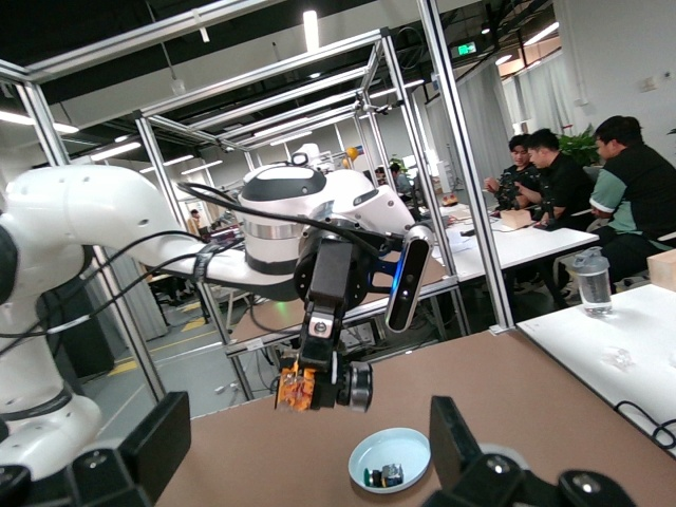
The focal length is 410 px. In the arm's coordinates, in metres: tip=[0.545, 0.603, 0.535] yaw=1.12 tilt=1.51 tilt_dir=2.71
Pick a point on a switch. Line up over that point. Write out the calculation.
Switch: at (318, 386)
Going straight down, the gripper lands: below the image
Gap right in the image ≈ -0.048 m
Gap up in the image ≈ 0.249 m
Image right, in the arm's axes = (cos(yaw), sin(yaw)) = (cos(1.12), sin(1.12)) = (0.436, 0.900)
Image up, in the arm's axes = (-sin(yaw), cos(yaw)) = (-0.900, 0.436)
Move = gap right × image right + gap up × image up = -0.048 × (0.436, 0.900) + 0.249 × (-0.900, 0.436) = (-0.245, 0.065) m
New position = tip + move = (0.545, 0.603) + (-0.245, 0.065) = (0.300, 0.668) m
Distance to move = √((-0.245)² + 0.065²) = 0.253 m
Already lined up (within 0.02 m)? 0.253 ≥ 0.02, so no
